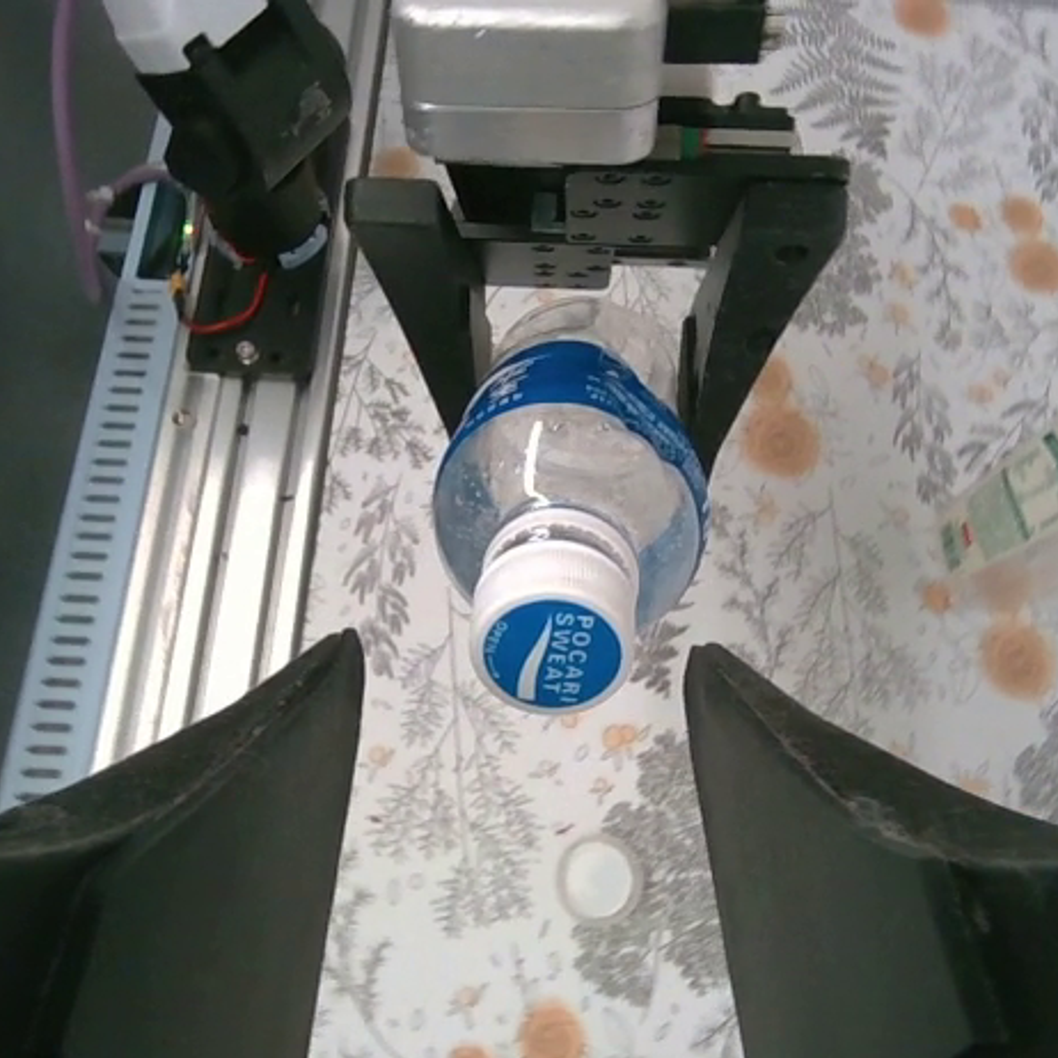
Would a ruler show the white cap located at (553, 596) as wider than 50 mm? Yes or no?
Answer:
No.
